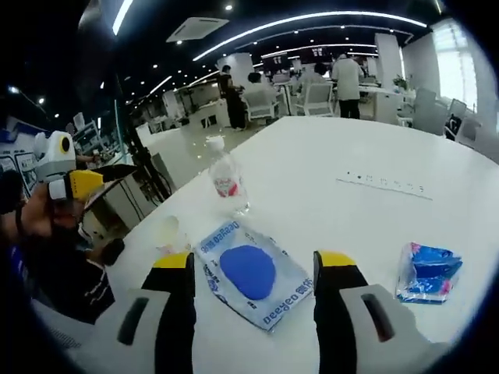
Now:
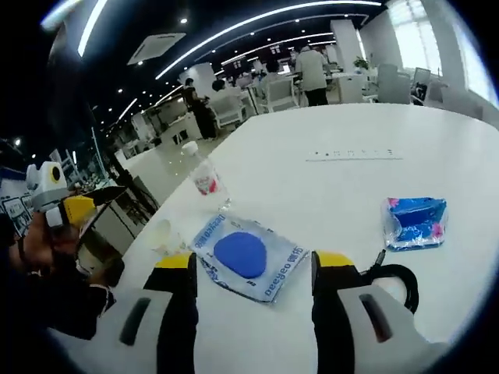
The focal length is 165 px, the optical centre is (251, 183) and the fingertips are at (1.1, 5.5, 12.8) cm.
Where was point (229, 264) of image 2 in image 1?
[233, 278]
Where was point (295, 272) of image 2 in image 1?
[300, 305]
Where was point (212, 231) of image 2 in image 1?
[222, 238]
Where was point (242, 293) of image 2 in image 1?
[240, 313]
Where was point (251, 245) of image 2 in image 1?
[261, 263]
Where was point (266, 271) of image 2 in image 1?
[270, 296]
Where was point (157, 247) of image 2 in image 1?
[162, 245]
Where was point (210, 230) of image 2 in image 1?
[221, 236]
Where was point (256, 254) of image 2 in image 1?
[264, 275]
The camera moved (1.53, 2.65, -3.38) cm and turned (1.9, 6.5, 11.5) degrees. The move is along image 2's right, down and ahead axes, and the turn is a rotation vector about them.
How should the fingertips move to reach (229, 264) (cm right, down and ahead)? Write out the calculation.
Match in image 1: (233, 278)
Lens distortion: too large to triangulate
Depth by eye ≈ 25.1 cm
Right of the camera ≈ -3.8 cm
Down from the camera ≈ 13.6 cm
From the fingertips = (right, down, depth) − fingertips = (-3.8, 13.6, 25.1) − (1.1, 5.5, 12.8) = (-4.9, 8.1, 12.3) cm
Would closing now pinch that exact spot? no
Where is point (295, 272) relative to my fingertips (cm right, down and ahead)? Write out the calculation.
Match in image 1: (300, 305)
Lens distortion: too large to triangulate
Depth by eye ≈ 21.6 cm
Right of the camera ≈ 6.5 cm
Down from the camera ≈ 13.4 cm
From the fingertips = (right, down, depth) − fingertips = (6.5, 13.4, 21.6) − (1.1, 5.5, 12.8) = (5.4, 7.9, 8.8) cm
Would closing now pinch that exact spot? no
